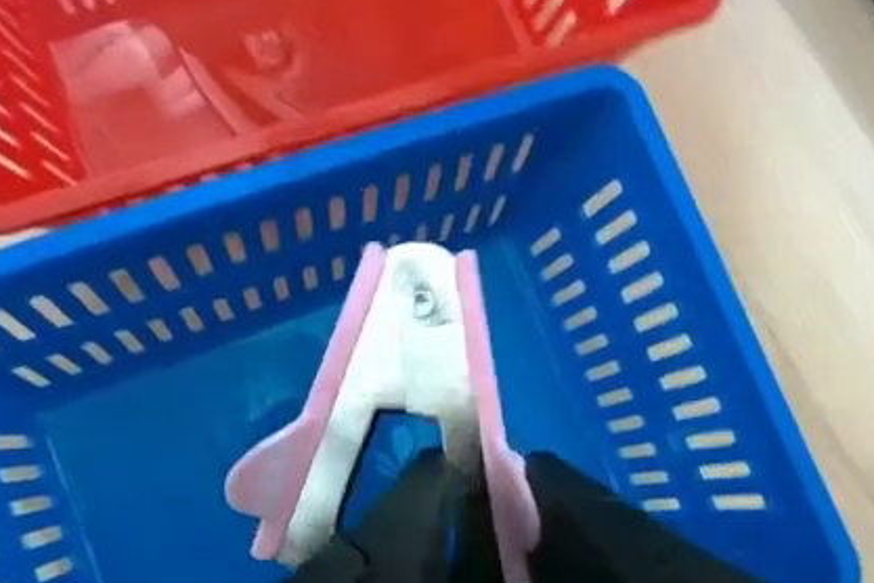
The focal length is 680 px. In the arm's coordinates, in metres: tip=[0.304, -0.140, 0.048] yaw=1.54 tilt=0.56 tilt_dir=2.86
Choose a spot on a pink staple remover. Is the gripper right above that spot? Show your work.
Pink staple remover: pixel (386, 378)
Spot straight below the gripper: (490, 480)
Gap right in the picture ~ -0.017 m
Gap up in the picture ~ 0.015 m
Picture right, in the arm's axes = (cos(yaw), sin(yaw)) = (cos(1.54), sin(1.54)) = (0.031, 1.000)
Picture up, in the arm's axes = (-sin(yaw), cos(yaw)) = (-1.000, 0.031)
Move = gap right * picture right + gap up * picture up = -0.017 * (0.031, 1.000) + 0.015 * (-1.000, 0.031) = (-0.016, -0.017) m
Goal = tip + move = (0.304, -0.140) + (-0.016, -0.017) = (0.288, -0.157) m
Distance to move = sqrt((-0.016)**2 + (-0.017)**2) = 0.023 m
Lined up (within 0.02 m)? 0.023 >= 0.02, so no
